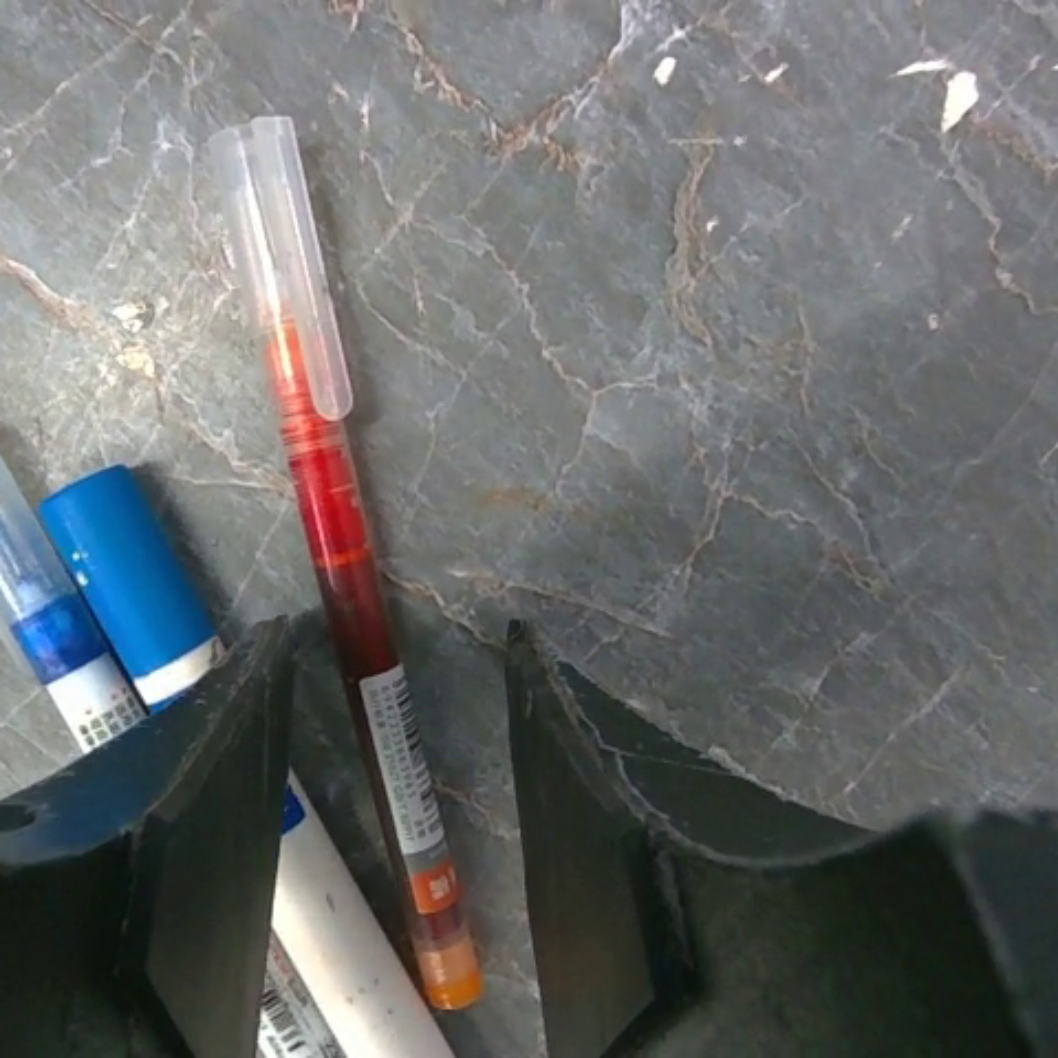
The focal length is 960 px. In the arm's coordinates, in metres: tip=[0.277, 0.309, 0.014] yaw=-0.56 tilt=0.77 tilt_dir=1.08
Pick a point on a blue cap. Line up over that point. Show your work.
Blue cap: pixel (100, 516)
Where the gripper would land: (399, 639)
Offset right in the picture ~ -0.044 m
Offset up in the picture ~ 0.020 m
Picture right, in the arm's axes = (cos(yaw), sin(yaw)) = (cos(-0.56), sin(-0.56)) = (0.847, -0.531)
Picture up, in the arm's axes = (-sin(yaw), cos(yaw)) = (0.531, 0.847)
Move = offset right * picture right + offset up * picture up = -0.044 * (0.847, -0.531) + 0.020 * (0.531, 0.847) = (-0.027, 0.040) m
Target = tip + move = (0.277, 0.309) + (-0.027, 0.040) = (0.250, 0.349) m
Distance to move = sqrt((-0.027)**2 + 0.040**2) = 0.048 m
Already lined up (within 0.02 m)? 0.048 >= 0.02, so no
